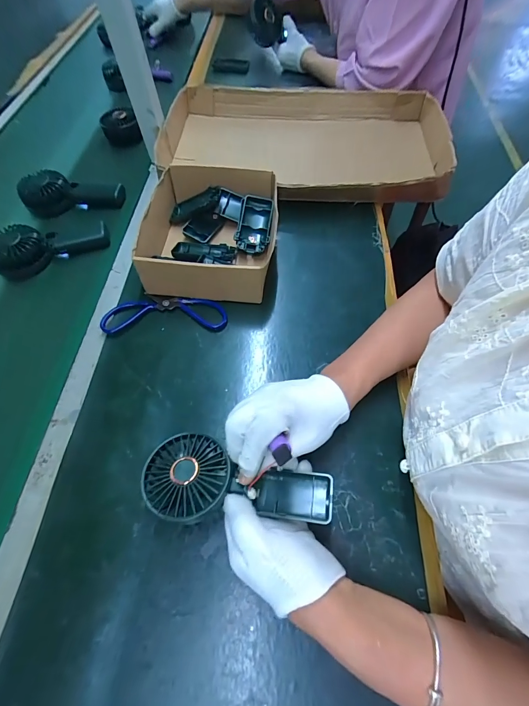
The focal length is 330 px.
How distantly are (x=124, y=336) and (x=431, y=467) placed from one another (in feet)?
1.28

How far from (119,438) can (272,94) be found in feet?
2.40

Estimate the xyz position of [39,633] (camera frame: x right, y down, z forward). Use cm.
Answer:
(-20.4, 25.3, 28.9)

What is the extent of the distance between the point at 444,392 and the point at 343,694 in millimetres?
272

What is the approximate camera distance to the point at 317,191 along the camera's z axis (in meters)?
0.54

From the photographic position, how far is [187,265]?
41.4cm

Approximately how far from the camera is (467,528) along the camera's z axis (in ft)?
0.74

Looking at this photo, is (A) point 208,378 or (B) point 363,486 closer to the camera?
(B) point 363,486

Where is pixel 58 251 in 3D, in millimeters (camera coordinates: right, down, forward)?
(-337, -165, 531)

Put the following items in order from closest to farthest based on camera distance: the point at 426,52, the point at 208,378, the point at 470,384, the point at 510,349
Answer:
1. the point at 510,349
2. the point at 470,384
3. the point at 208,378
4. the point at 426,52

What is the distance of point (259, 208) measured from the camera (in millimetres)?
520

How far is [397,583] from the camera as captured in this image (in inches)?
12.27

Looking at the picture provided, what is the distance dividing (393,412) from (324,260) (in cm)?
25.8

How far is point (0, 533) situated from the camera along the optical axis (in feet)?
1.66

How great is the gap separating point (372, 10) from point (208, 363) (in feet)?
2.55

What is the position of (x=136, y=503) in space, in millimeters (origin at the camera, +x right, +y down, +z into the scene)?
(-136, 160, 341)

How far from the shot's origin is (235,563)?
27.4cm

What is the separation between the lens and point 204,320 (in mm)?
457

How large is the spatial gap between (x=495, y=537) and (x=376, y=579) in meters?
0.15

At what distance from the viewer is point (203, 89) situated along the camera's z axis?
2.253 ft

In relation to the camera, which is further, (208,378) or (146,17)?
(146,17)

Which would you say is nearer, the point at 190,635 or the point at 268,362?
the point at 190,635

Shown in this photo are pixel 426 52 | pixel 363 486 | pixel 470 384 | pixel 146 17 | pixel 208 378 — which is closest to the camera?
pixel 470 384
